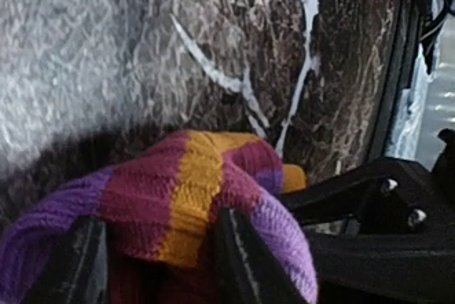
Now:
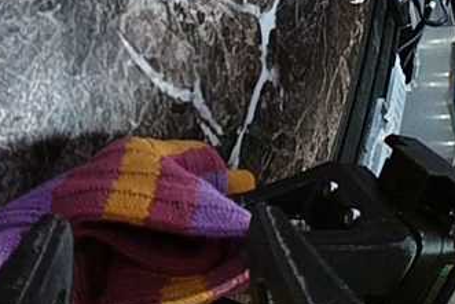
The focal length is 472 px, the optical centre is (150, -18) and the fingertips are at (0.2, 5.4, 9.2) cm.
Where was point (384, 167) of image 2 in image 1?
[438, 164]
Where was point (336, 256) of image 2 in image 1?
[405, 263]
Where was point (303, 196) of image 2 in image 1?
[358, 194]
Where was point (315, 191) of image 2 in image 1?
[372, 190]
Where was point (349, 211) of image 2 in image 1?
[414, 212]
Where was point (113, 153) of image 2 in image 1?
[167, 149]
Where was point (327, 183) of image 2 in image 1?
[385, 181]
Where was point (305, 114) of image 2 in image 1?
[342, 105]
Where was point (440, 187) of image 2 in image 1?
out of view
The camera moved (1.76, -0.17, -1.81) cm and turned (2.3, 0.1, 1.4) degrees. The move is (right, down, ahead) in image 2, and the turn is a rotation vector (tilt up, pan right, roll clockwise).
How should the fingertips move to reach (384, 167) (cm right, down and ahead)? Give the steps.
Match in image 1: (438, 164)
Lens distortion: too large to triangulate
Depth by eye ≈ 16.0 cm
Right of the camera ≈ 9.2 cm
Down from the camera ≈ 7.2 cm
From the fingertips = (right, down, depth) − fingertips = (9.2, 7.2, 16.0) − (0.2, 5.4, 9.2) = (9.0, 1.8, 6.8) cm
Between the fingers? no
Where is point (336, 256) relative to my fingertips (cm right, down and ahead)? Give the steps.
Match in image 1: (405, 263)
Lens distortion: too large to triangulate
Depth by eye ≈ 11.3 cm
Right of the camera ≈ 5.3 cm
Down from the camera ≈ 7.9 cm
From the fingertips = (right, down, depth) − fingertips = (5.3, 7.9, 11.3) − (0.2, 5.4, 9.2) = (5.1, 2.5, 2.1) cm
Between the fingers? no
